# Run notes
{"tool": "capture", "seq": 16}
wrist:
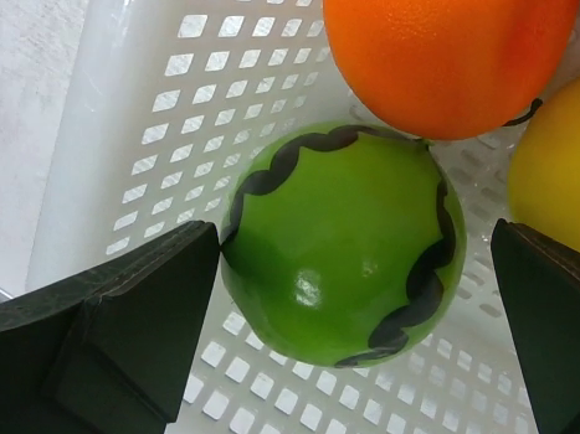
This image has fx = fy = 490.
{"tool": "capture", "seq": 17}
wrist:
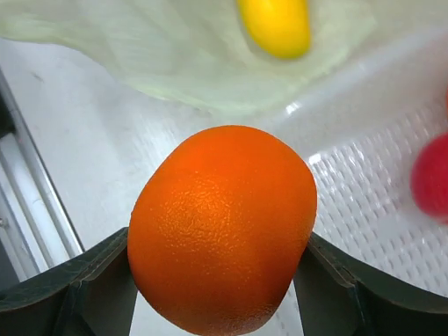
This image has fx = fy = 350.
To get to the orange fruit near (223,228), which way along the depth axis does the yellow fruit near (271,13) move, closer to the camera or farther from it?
closer
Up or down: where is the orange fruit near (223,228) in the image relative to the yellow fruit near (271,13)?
down
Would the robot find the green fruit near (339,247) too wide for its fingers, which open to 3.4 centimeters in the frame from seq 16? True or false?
True.
